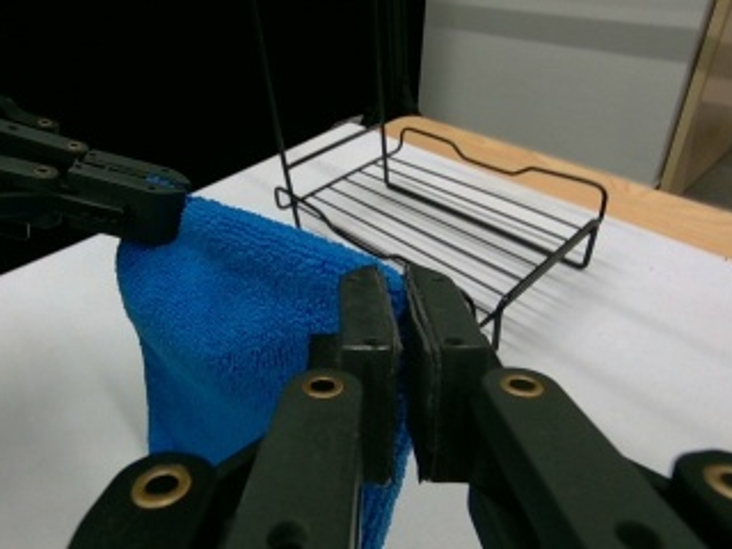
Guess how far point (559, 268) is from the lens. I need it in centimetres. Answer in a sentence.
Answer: Point (559, 268) sits 36.2 cm from the camera.
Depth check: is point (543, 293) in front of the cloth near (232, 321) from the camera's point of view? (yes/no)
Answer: No
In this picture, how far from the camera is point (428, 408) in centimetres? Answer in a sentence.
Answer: The distance between the lens and point (428, 408) is 7.9 cm.
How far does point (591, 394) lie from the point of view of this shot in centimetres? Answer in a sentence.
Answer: The depth of point (591, 394) is 27.8 cm.
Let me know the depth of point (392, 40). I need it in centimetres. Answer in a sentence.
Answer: The distance from the camera to point (392, 40) is 141.2 cm.
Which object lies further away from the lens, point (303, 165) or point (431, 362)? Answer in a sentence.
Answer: Measured from the camera, the farther of point (303, 165) and point (431, 362) is point (303, 165).
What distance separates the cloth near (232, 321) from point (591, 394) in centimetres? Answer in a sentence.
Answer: The estimated distance from point (591, 394) to the cloth near (232, 321) is 21.2 cm.
